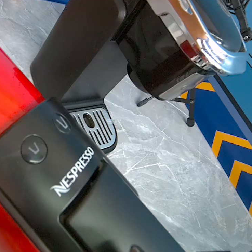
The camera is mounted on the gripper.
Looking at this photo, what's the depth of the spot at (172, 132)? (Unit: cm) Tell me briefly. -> From the viewpoint of this photo, the spot at (172, 132) is 59.7cm away.
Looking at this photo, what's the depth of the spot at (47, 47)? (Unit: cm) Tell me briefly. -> From the viewpoint of this photo, the spot at (47, 47) is 35.3cm away.
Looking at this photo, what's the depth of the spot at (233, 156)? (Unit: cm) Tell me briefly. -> From the viewpoint of this photo, the spot at (233, 156) is 73.5cm away.
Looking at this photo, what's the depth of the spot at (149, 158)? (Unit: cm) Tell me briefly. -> From the viewpoint of this photo, the spot at (149, 158) is 49.1cm away.
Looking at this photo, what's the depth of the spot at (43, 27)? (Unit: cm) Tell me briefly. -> From the viewpoint of this photo, the spot at (43, 27) is 46.5cm away.
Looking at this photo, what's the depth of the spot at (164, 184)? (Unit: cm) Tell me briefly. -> From the viewpoint of this photo, the spot at (164, 184) is 48.4cm away.
